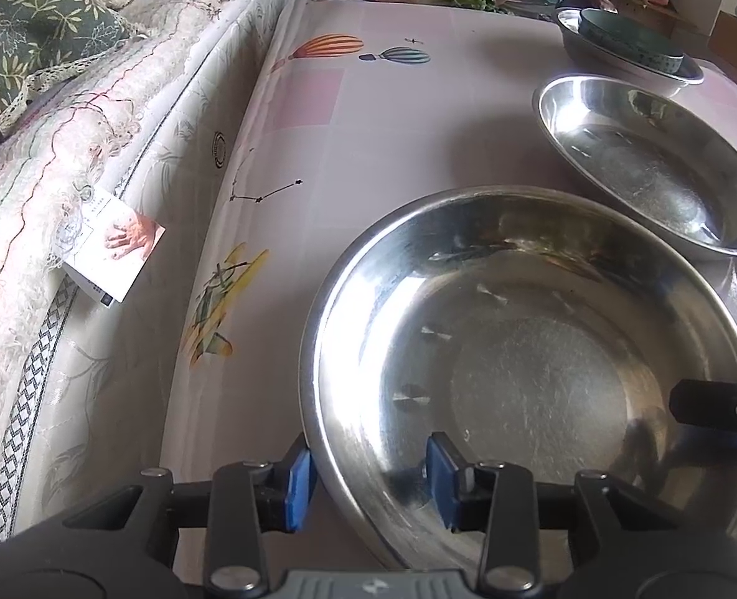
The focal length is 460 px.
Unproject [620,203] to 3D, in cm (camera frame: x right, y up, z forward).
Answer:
(13.0, 5.2, 21.3)

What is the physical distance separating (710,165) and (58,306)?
47.7 centimetres

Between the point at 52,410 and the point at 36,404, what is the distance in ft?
0.036

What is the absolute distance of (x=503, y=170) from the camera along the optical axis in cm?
28.1

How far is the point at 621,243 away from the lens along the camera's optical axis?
0.635 feet

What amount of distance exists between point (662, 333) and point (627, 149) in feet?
0.619

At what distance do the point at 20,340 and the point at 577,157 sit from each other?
34.1 cm

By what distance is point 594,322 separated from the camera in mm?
195

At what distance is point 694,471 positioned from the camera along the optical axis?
0.473 feet

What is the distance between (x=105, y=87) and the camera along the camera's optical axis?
0.785ft

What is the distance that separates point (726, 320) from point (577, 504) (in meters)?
0.145

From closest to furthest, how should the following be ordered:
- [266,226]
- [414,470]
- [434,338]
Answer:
1. [414,470]
2. [434,338]
3. [266,226]

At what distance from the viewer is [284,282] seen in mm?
225

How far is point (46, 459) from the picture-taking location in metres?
0.199

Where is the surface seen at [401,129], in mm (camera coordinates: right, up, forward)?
(22, 117, 305)

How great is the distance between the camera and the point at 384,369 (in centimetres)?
17.6

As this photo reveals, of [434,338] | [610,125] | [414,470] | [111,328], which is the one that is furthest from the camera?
[610,125]

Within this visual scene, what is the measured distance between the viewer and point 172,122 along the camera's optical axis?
37.4cm

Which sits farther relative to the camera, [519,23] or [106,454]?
[519,23]

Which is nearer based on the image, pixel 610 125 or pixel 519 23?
pixel 610 125

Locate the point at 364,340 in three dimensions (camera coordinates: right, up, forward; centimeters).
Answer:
(-0.2, -1.6, 17.5)

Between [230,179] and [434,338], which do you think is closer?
[434,338]

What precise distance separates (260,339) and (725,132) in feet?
1.636
